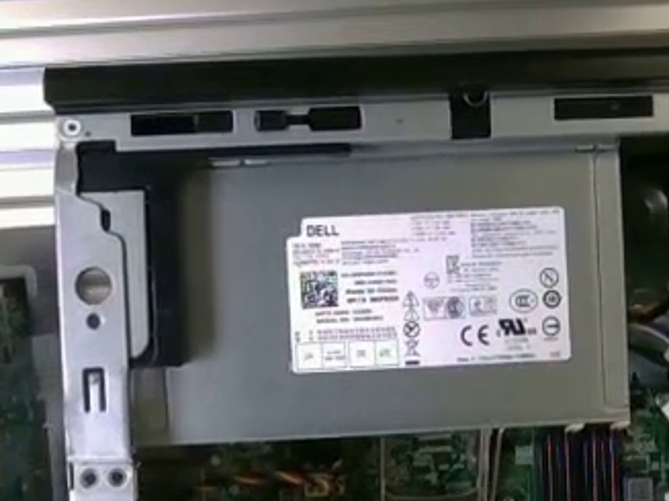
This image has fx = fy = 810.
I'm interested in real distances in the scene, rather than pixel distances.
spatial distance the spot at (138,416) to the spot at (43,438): 147 millimeters
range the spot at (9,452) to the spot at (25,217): 119 millimeters
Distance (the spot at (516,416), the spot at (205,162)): 111 millimeters
